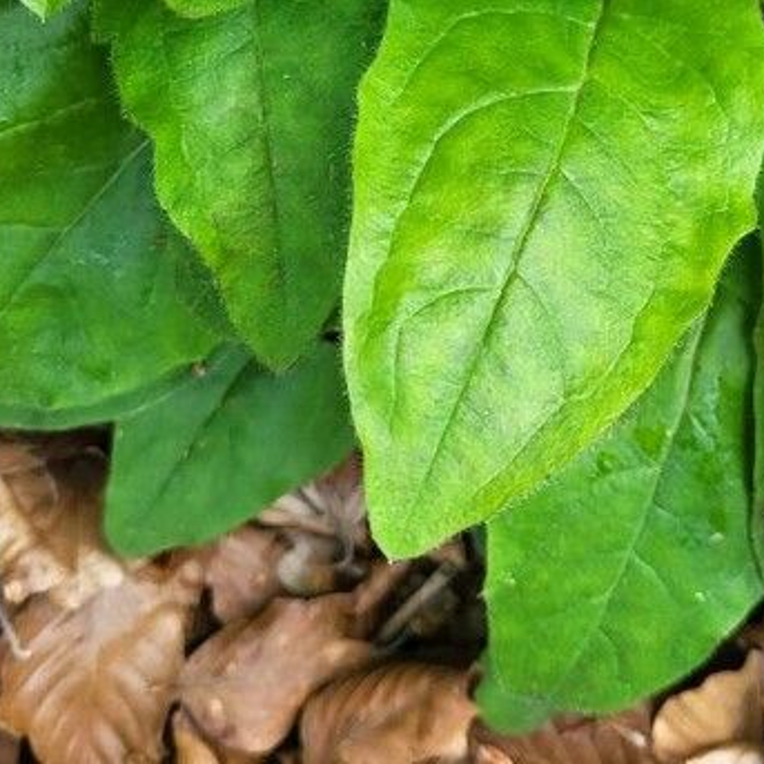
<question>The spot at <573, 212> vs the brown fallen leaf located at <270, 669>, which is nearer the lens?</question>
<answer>The spot at <573, 212> is the nearer one.</answer>
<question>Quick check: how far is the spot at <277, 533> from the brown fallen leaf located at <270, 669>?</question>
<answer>Best guess: 0.03 m.</answer>
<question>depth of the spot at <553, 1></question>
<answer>Around 0.41 m.</answer>
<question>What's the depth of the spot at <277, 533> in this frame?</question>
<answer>Roughly 0.52 m from the viewpoint.</answer>
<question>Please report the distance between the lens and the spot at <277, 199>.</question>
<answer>The camera is 0.41 m from the spot at <277, 199>.</answer>
